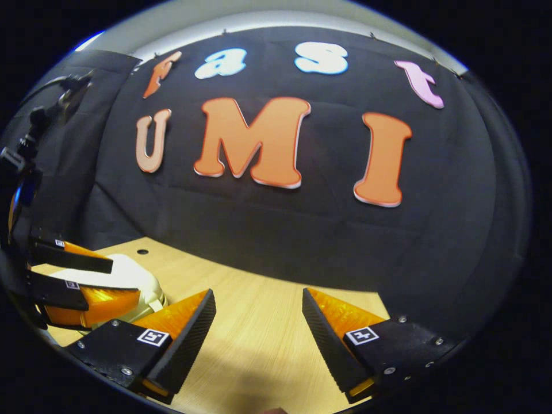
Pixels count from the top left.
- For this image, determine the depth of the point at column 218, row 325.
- About 36.1 centimeters.
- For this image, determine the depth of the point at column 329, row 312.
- About 10.1 centimeters.
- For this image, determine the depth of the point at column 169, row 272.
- About 54.7 centimeters.
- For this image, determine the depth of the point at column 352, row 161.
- About 48.4 centimeters.
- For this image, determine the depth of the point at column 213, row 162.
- About 57.5 centimeters.
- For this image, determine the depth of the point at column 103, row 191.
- About 70.5 centimeters.
